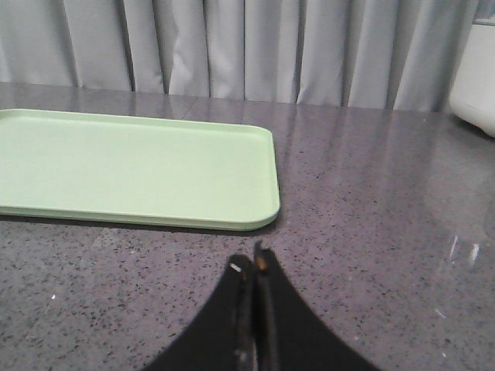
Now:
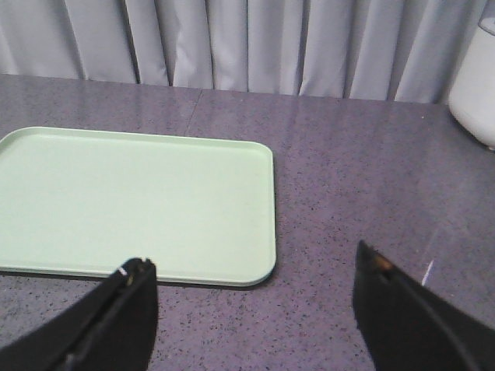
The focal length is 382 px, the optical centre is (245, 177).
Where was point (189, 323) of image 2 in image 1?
[177, 262]
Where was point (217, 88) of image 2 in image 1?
[213, 95]
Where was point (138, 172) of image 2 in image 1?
[127, 144]
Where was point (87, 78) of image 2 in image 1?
[81, 85]
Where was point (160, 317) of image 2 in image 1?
[142, 256]
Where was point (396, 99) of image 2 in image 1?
[395, 108]
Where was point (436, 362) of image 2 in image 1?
on the gripper
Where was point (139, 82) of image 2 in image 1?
[134, 90]
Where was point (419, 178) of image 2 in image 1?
[430, 159]
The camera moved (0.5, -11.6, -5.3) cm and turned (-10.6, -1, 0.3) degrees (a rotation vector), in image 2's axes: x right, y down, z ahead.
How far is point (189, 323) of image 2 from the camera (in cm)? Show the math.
Same point in image 1: (177, 262)
Lens distortion: small
Corrected for the turn = (177, 262) rotated by (10.6, 1, -0.3) degrees = (186, 190)
Shift in y = 190 − 323 = -133 px
Pixels from centre = 190 − 177 = 13 px
Depth = (focal length × move down − pixels from centre × move ahead) / shift = (382 × (-11.6) − 13 × (-5.3)) / (-133) = (-4431.2 − (-68.9)) / (-133) = -4362.3 / (-133) = 32.8 cm
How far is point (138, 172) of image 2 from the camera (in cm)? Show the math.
Same point in image 1: (127, 144)
Lens distortion: small
Corrected for the turn = (127, 144) rotated by (10.6, 1, -0.3) degrees = (130, 72)
Shift in y = 72 − 172 = -100 px
Pixels from centre = 72 − 177 = -105 px
Depth = (focal length × move down − pixels from centre × move ahead) / shift = (382 × (-11.6) − (-105) × (-5.3)) / (-100) = (-4431.2 − 556.5) / (-100) = -4987.7 / (-100) = 49.9 cm
